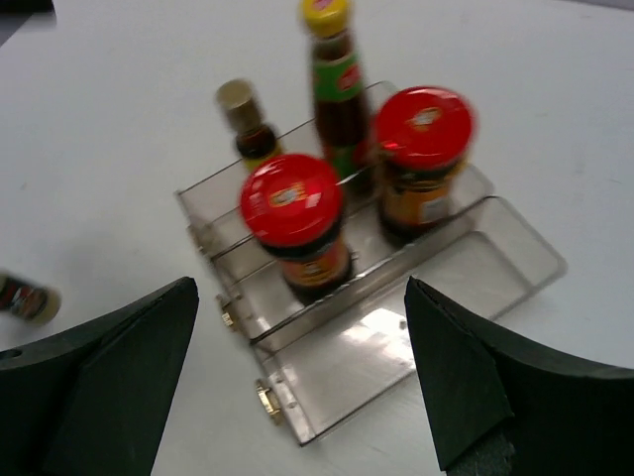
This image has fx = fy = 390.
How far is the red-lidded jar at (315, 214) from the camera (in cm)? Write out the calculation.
True size ~ 6.0 cm
Opposite edges: (265, 250), (343, 195)
Apparent size = sqrt((343 - 265)**2 + (250 - 195)**2) = 95 px
Distance from the camera = focal length * true size / apparent size = 390 * 6.0 / 95 = 24.6 cm
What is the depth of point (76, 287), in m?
0.402
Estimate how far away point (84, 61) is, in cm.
55.4
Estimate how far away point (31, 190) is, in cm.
46.7
